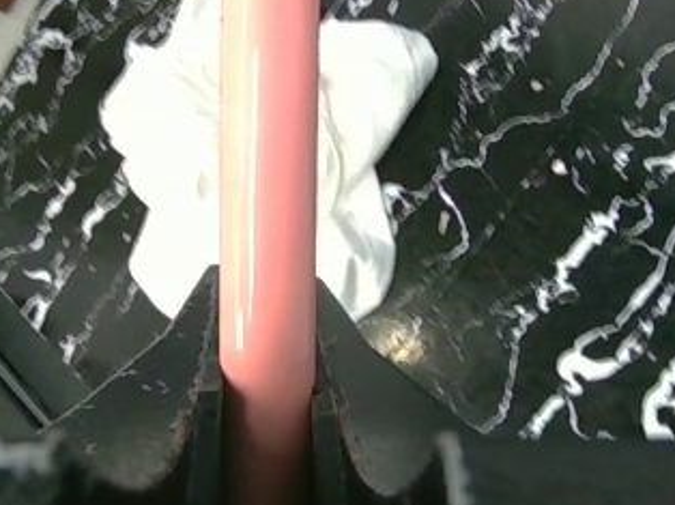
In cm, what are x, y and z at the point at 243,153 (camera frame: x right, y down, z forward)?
(-1.0, -1.1, 9.2)

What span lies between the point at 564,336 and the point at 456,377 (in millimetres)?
55

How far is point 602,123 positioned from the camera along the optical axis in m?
0.43

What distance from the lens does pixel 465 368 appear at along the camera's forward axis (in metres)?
0.42

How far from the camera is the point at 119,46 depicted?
563 millimetres

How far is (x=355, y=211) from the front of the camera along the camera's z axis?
45.9 cm

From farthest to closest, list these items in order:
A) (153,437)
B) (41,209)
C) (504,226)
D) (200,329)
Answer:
(41,209) > (504,226) > (200,329) > (153,437)

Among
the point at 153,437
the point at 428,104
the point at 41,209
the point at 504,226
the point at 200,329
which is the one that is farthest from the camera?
the point at 41,209

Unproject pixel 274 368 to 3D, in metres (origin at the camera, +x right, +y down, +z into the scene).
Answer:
(-0.007, 0.013, 0.093)

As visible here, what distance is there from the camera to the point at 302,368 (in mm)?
95

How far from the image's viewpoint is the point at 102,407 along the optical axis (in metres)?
0.09

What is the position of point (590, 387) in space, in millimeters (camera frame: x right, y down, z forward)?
(116, 62, 404)

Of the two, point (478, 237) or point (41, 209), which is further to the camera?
point (41, 209)

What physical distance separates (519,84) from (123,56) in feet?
0.88

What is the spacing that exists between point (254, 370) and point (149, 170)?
40.3cm

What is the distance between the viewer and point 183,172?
0.46 metres

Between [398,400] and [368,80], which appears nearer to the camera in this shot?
[398,400]

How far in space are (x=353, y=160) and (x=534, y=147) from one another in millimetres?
95

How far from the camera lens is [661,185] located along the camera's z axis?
417mm

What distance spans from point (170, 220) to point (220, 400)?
0.39m

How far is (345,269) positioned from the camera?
44.1 cm

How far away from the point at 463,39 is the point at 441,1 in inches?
1.20

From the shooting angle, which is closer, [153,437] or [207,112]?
[153,437]
